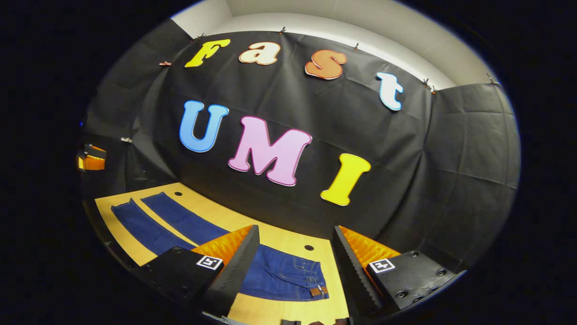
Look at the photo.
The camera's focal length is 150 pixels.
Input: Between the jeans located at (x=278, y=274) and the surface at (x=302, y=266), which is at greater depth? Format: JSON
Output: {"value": "surface at (x=302, y=266)"}
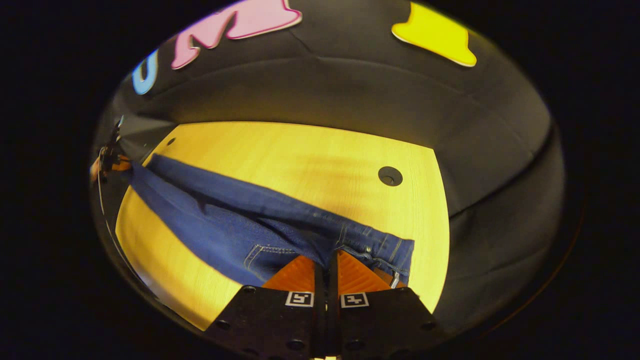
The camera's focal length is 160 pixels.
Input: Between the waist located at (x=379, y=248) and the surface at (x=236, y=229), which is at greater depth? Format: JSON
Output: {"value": "waist located at (x=379, y=248)"}
